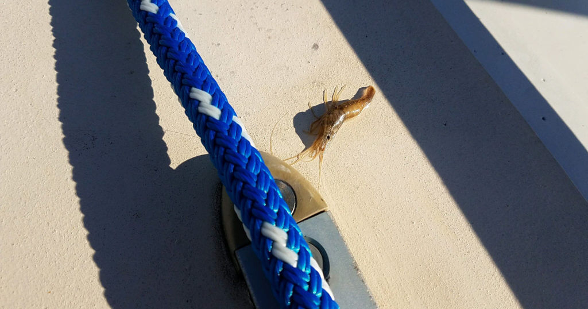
- Distance from the translucent shrimp at (x=332, y=122) to the spot at pixel (x=279, y=92)?
- The distance separating the spot at pixel (x=279, y=92) and the translucent shrimp at (x=332, y=122) is roughly 20 mm.
- depth of the translucent shrimp at (x=332, y=122)
- From where the picture was taken, the translucent shrimp at (x=332, y=122) is about 163 mm away.
- Along the viewing direction, how far away is the spot at pixel (x=425, y=98)?
- The spot at pixel (x=425, y=98) is at a depth of 175 mm.
- How far is the spot at pixel (x=191, y=172) from me, looking through this camera?
- The depth at the spot at pixel (x=191, y=172) is 155 mm.
